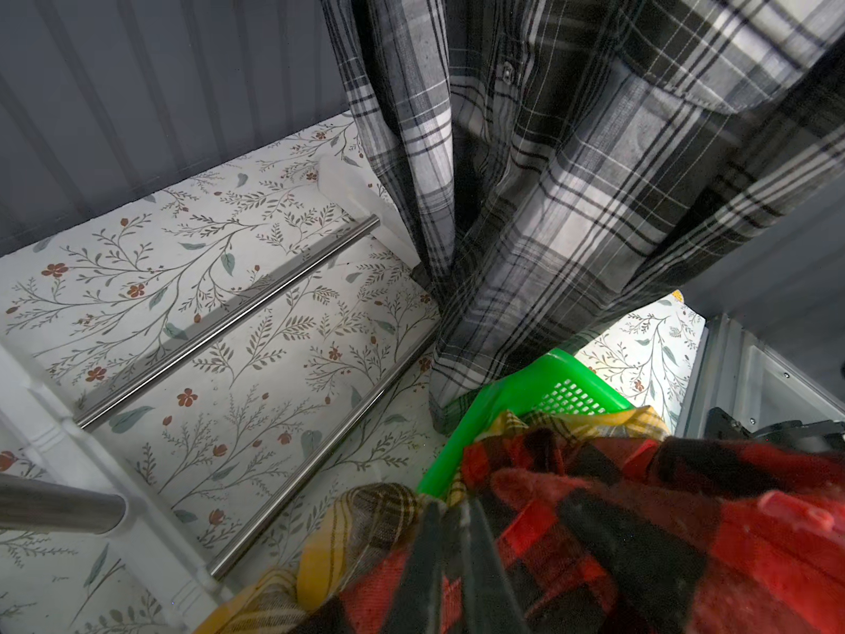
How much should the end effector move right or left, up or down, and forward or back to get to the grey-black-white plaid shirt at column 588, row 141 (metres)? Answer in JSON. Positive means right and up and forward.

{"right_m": 0.08, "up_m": 0.08, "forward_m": 0.15}

